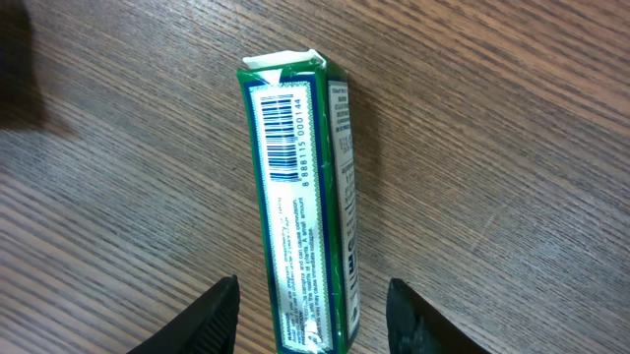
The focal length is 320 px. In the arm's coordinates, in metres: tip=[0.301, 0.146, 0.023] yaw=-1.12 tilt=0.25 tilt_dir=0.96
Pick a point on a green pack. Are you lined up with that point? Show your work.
Green pack: at (293, 83)
Going straight down, the gripper lands at: (312, 289)
Gap right in the picture: about -0.005 m
Gap up in the picture: about 0.060 m
Picture right, in the arm's axes = (cos(yaw), sin(yaw)) = (cos(-1.12), sin(-1.12)) = (0.436, -0.900)
Picture up, in the arm's axes = (-sin(yaw), cos(yaw)) = (0.900, 0.436)
Move = gap right * picture right + gap up * picture up = -0.005 * (0.436, -0.900) + 0.060 * (0.900, 0.436) = (0.052, 0.031) m
Target = tip + move = (0.301, 0.146) + (0.052, 0.031) = (0.353, 0.177) m
Length of the move = sqrt(0.052^2 + 0.031^2) = 0.061 m
Lined up (within 0.02 m)? 0.061 >= 0.02, so no
